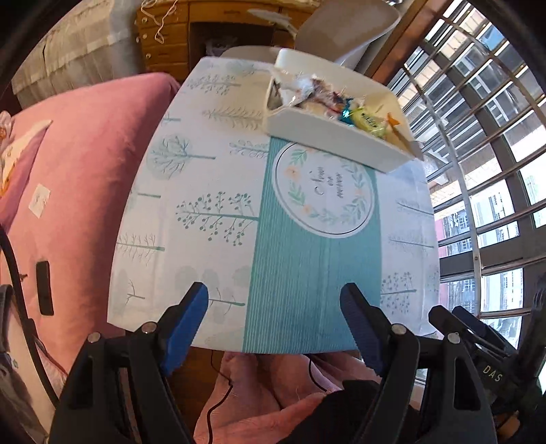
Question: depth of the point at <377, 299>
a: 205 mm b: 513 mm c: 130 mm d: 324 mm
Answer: d

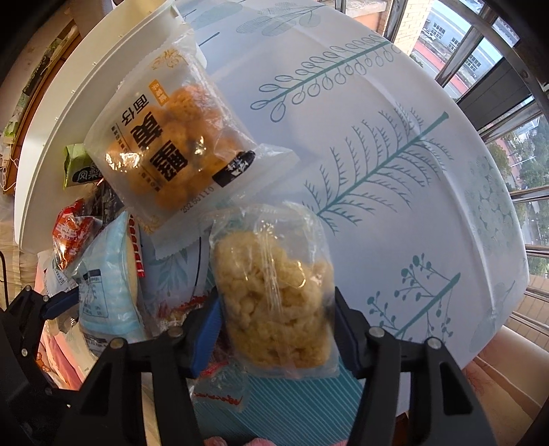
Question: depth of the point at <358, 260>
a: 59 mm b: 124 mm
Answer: b

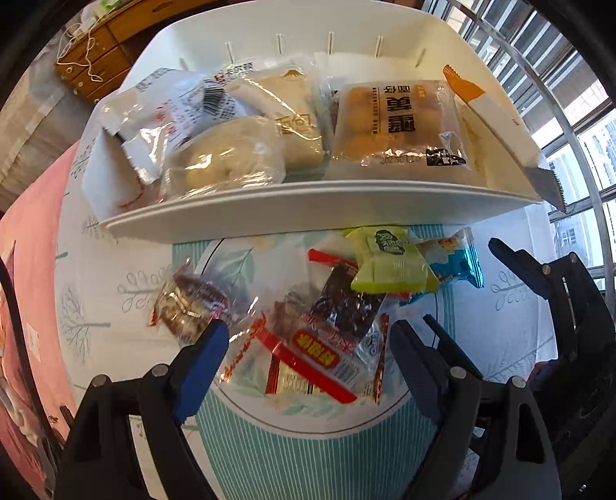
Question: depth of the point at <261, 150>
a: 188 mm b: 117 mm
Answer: b

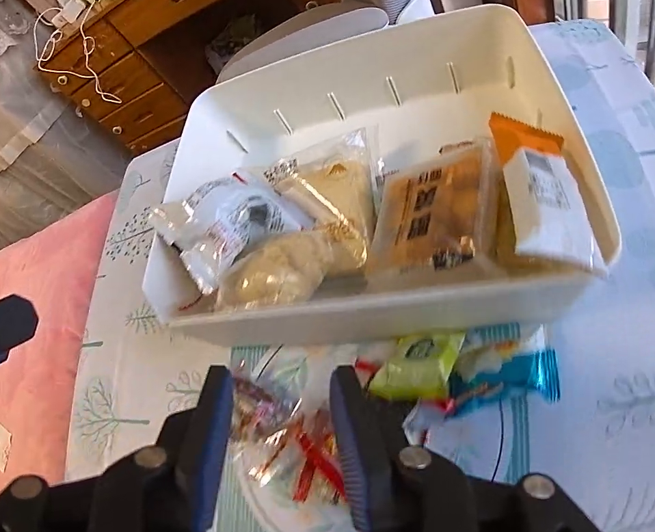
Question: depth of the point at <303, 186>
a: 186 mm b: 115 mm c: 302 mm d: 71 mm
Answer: c

